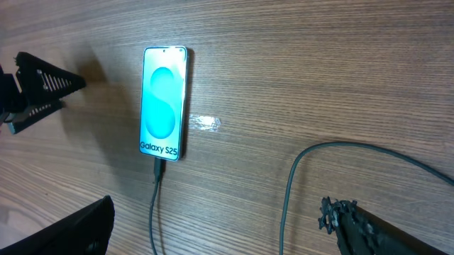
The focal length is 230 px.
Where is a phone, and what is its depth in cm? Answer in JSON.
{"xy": [164, 74], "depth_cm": 29.8}
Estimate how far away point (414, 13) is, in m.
0.202
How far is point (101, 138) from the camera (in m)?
0.362
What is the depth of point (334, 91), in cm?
23.0
